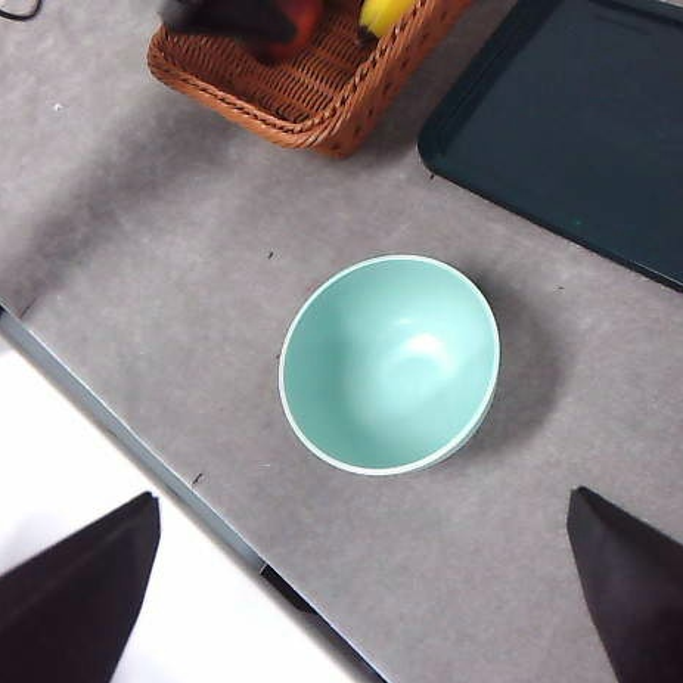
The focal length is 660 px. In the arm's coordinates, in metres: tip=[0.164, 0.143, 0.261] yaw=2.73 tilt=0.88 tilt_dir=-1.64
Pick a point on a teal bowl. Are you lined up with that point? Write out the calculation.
Teal bowl: at (390, 357)
Going straight down, the gripper lands at: (545, 610)
Gap right in the image: about -0.074 m
Gap up in the image: about 0.141 m
Image right, in the arm's axes = (cos(yaw), sin(yaw)) = (cos(2.73), sin(2.73)) = (-0.916, 0.400)
Image up, in the arm's axes = (-sin(yaw), cos(yaw)) = (-0.400, -0.916)
Move = gap right * image right + gap up * image up = -0.074 * (-0.916, 0.400) + 0.141 * (-0.400, -0.916) = (0.011, -0.159) m
New position = tip + move = (0.164, 0.143) + (0.011, -0.159) = (0.175, -0.016) m
Distance to move = sqrt(0.011^2 + (-0.159)^2) = 0.159 m
Lined up (within 0.02 m)? 0.159 >= 0.02, so no
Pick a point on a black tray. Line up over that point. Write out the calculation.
Black tray: at (649, 129)
Going straight down, the gripper lands at: (545, 610)
Gap right in the image: about 0.089 m
Gap up in the image: about 0.264 m
Image right, in the arm's axes = (cos(yaw), sin(yaw)) = (cos(2.73), sin(2.73)) = (-0.916, 0.400)
Image up, in the arm's axes = (-sin(yaw), cos(yaw)) = (-0.400, -0.916)
Move = gap right * image right + gap up * image up = 0.089 * (-0.916, 0.400) + 0.264 * (-0.400, -0.916) = (-0.187, -0.206) m
New position = tip + move = (0.164, 0.143) + (-0.187, -0.206) = (-0.023, -0.063) m
Distance to move = sqrt((-0.187)^2 + (-0.206)^2) = 0.278 m
Lined up before moving (within 0.02 m)? 0.278 >= 0.02, so no
